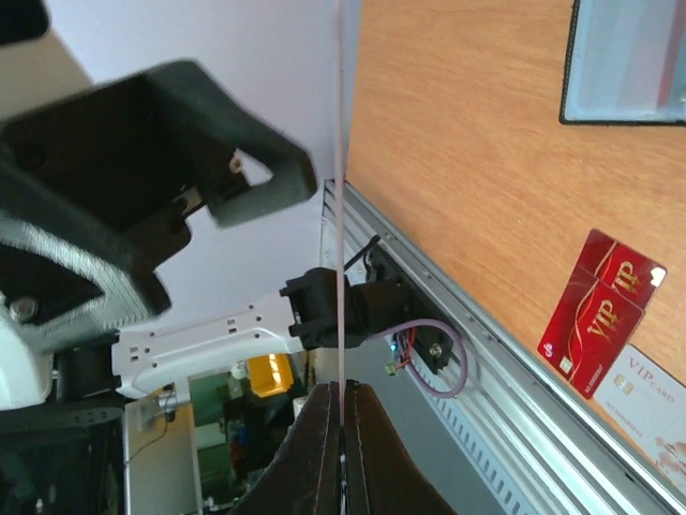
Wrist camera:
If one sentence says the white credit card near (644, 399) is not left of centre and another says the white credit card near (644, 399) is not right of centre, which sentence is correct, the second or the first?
The first

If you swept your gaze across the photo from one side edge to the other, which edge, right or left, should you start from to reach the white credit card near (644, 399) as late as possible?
Left

